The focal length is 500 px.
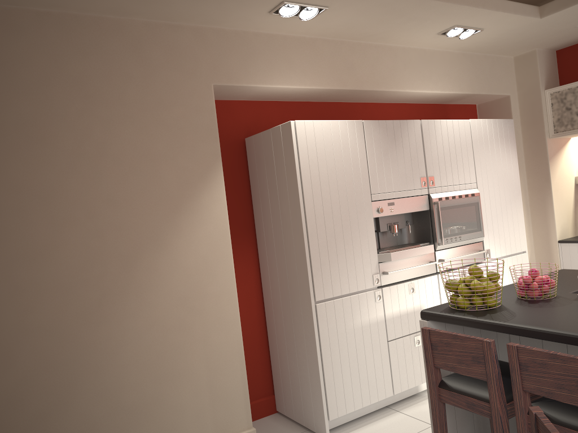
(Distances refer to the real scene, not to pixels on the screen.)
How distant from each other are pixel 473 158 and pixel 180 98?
8.67 ft

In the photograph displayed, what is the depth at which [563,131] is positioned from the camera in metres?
5.07

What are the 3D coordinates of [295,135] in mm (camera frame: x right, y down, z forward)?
(46, -552, 3516)

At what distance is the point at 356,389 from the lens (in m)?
3.66

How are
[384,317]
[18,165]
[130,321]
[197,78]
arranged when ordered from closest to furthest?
[18,165] < [130,321] < [197,78] < [384,317]

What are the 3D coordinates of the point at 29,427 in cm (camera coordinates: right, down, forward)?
(-146, 120, 282)

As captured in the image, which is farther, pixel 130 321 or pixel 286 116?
pixel 286 116

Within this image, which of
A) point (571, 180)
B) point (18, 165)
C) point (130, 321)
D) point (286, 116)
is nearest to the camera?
point (18, 165)

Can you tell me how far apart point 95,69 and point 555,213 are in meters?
4.56

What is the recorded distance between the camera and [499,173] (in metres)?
4.67

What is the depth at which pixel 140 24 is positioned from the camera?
3.27 meters

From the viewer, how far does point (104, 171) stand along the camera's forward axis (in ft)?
10.2

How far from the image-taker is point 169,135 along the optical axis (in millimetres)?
3328

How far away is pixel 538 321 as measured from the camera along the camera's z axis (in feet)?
7.40

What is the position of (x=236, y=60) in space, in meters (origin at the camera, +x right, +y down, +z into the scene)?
(-0.38, -1.11, 3.62)

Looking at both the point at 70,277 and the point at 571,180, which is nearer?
the point at 70,277

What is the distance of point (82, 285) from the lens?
9.84 ft

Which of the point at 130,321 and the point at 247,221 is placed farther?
the point at 247,221

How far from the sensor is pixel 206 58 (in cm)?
350

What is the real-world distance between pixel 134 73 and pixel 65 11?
20.3 inches

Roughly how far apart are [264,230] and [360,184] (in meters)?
0.84

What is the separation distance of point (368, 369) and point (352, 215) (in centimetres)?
115

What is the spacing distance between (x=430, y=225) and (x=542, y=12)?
2.02 metres
